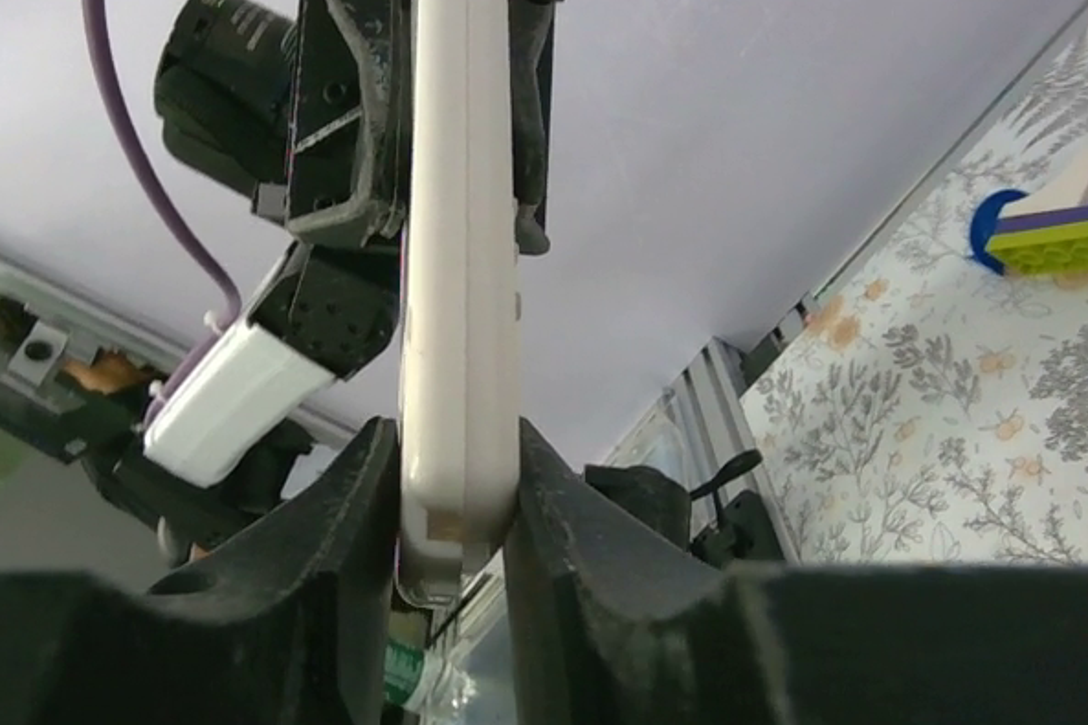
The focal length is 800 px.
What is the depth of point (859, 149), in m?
0.664
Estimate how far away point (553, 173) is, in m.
0.701
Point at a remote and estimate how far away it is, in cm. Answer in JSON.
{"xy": [459, 252], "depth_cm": 12.1}
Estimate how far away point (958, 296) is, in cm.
49.9
